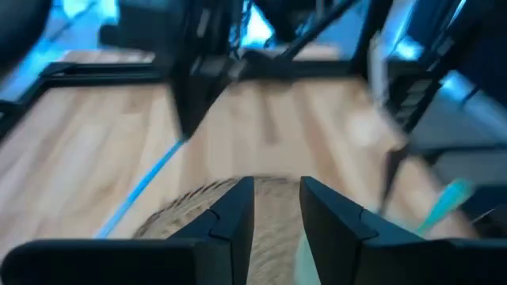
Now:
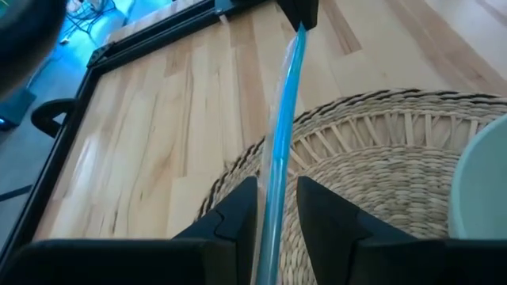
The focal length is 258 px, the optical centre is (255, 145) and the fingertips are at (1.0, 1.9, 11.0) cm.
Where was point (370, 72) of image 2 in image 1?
[280, 163]
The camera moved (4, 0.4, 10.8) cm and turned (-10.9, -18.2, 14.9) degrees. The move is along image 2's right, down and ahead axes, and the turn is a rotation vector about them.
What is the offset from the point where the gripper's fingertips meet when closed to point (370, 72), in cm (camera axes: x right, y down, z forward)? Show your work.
In image 1: (280, 163)
Lens distortion: small
Without the rotation = (280, 163) rotated by (10.9, 18.2, -14.9) degrees = (366, 94)
Parallax in y = 94 - 72 = 22 px
Pixels from centre = 94 - 145 = -51 px
Depth = (focal length * move down - pixels from centre * move ahead) / parallax = (258 * 0.4 - (-51) * 10.8) / 22 = (103.2 - (-550.8)) / 22 = 654 / 22 = 29.7 cm
Right of the camera ≈ 13.4 cm
Down from the camera ≈ -8.5 cm
From the fingertips = (right, down, depth) - fingertips = (13.4, -8.5, 29.7) - (1.0, 1.9, 11.0) = (12.4, -10.4, 18.7) cm
Would closing now pinch that exact spot? no
